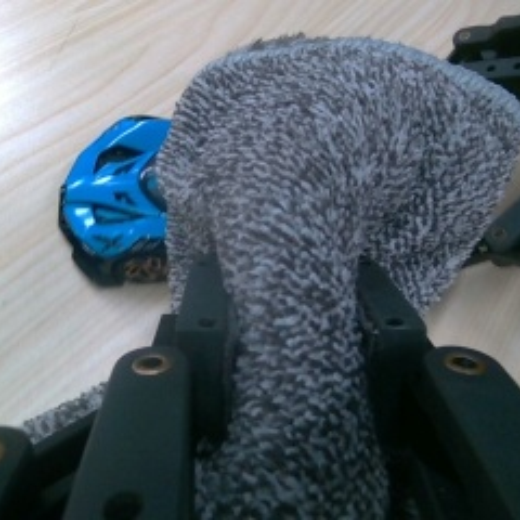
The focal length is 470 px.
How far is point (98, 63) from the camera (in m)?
0.244
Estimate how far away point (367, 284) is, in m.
0.086
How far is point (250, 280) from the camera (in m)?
0.080
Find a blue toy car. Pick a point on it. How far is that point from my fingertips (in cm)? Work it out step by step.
Where the fingertips would meet: at (276, 291), depth ≈ 11.4 cm
Blue toy car: at (113, 204), depth ≈ 17.6 cm
Ahead = object depth - fingertip depth = 17.6 - 11.4 = 6.2 cm
Right of the fingertips ≈ -5.6 cm
Down from the fingertips ≈ -2.8 cm
Total distance = √(ahead² + right² + down²) = √(6.2² + (-5.6)² + (-2.8)²) = 8.8 cm
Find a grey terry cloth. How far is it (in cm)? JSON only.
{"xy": [339, 152], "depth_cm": 9.0}
